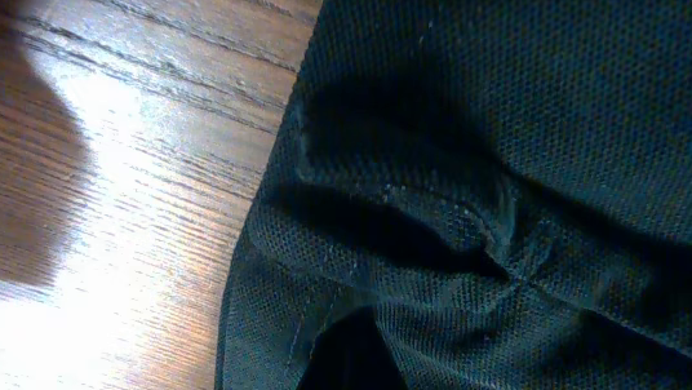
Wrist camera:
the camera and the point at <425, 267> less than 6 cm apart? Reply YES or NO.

NO

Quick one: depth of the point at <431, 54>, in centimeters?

It's about 6.0 cm away.

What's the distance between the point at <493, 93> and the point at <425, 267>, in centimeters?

3.4 cm or so.

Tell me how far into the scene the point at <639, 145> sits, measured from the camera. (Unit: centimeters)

The point at <639, 145> sits about 6.3 cm away.

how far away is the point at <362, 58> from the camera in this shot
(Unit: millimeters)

The camera is 62 mm from the point at <362, 58>.

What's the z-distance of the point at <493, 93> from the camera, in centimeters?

Estimated at 6.2 cm.

